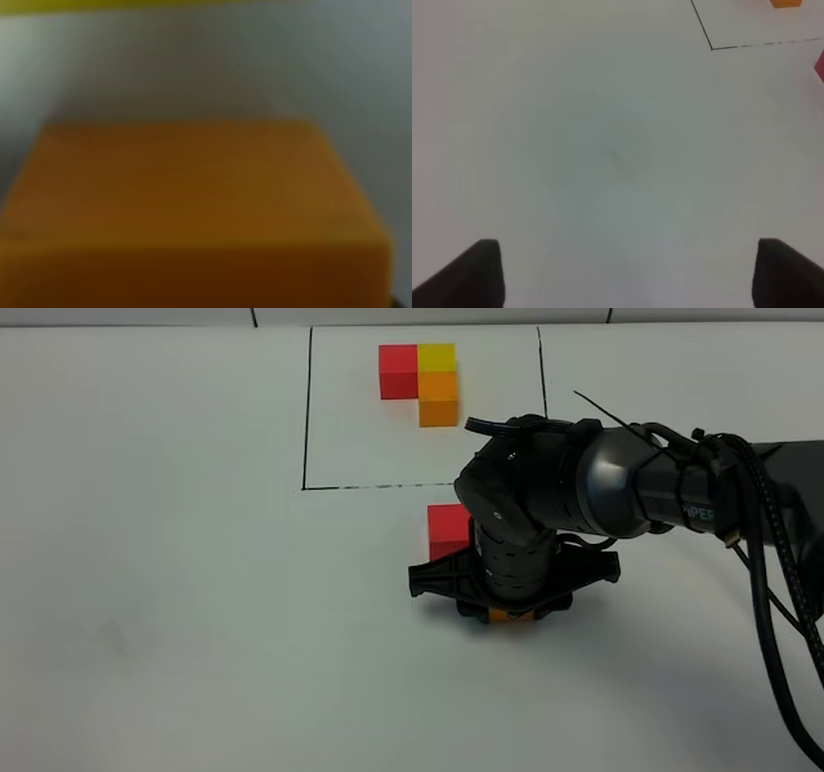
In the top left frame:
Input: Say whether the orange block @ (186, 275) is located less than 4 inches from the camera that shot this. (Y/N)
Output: Y
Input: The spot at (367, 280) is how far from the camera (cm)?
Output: About 8.5 centimeters
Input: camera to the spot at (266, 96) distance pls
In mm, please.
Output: About 115 millimeters
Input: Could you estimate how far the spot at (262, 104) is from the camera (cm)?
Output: About 11.6 centimeters
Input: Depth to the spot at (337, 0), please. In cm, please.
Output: About 11.2 centimeters
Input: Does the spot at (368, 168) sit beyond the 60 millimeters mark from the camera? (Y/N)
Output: Y
